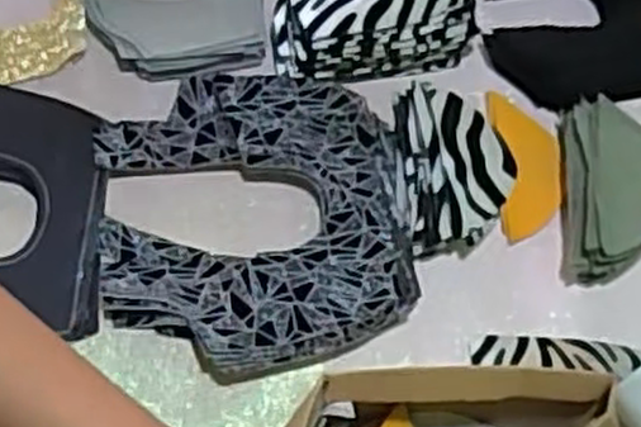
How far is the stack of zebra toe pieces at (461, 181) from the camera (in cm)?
64.3
